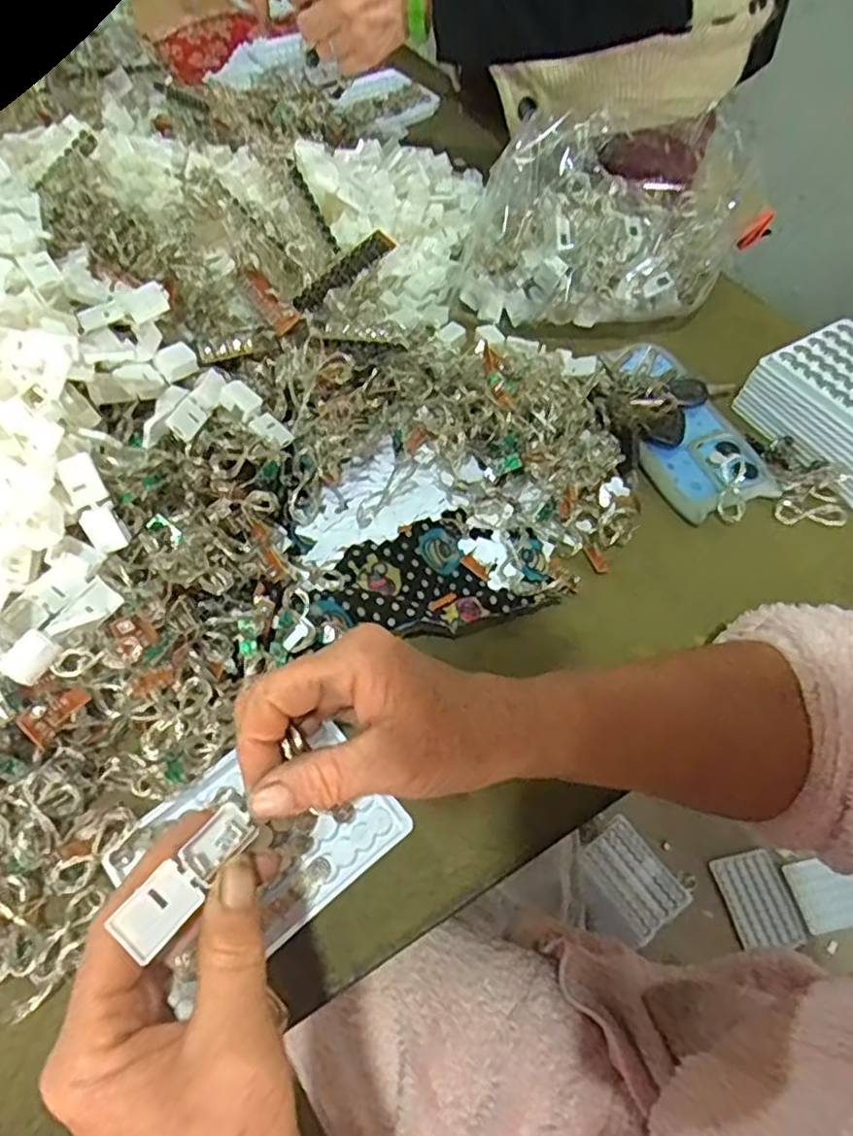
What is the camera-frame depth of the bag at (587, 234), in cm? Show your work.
Edges: (471, 217), (753, 217)
Real size parallel to the image plane ≈ 24.2 cm
Apparent size = 753 - 471 = 282 px
Focal length ≈ 660 px
Depth = focal length × real size / apparent size = 660 × 24.2 / 282 = 56.6 cm
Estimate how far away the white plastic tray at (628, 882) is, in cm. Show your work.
Edges: (584, 844), (661, 929)
Real size parallel to the image plane ≈ 14.7 cm
Apparent size = √((661 - 584)² + (929 - 844)²) = 115 px
Depth = focal length × real size / apparent size = 660 × 14.7 / 115 = 84.4 cm
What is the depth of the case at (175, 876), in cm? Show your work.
Edges: (251, 817), (123, 947)
Real size parallel to the image plane ≈ 6.7 cm
Apparent size = √((251 - 123)² + (947 - 817)²) = 182 px
Depth = focal length × real size / apparent size = 660 × 6.7 / 182 = 24.3 cm
